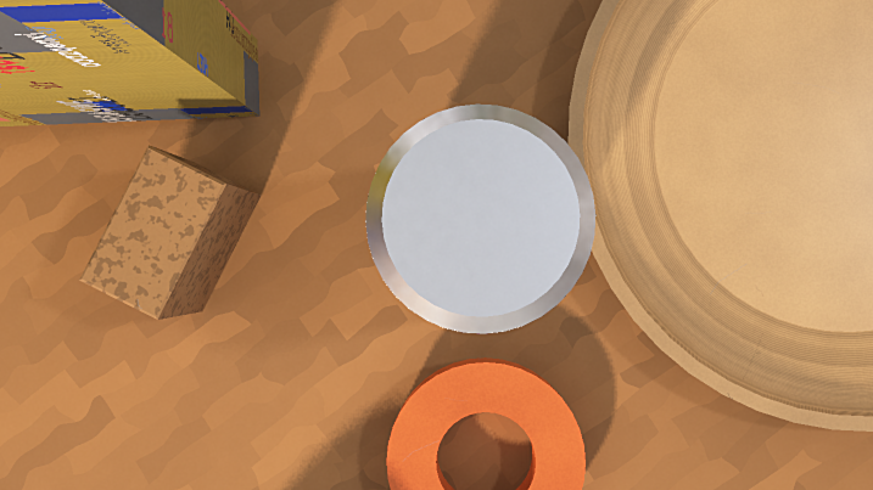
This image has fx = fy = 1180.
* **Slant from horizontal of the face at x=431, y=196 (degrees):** 0
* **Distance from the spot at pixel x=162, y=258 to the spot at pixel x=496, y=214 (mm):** 120
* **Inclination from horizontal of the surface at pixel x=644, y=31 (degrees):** 27
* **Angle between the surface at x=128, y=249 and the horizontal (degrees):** 0
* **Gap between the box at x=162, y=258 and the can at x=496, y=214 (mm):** 47
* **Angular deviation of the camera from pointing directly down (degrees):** 2
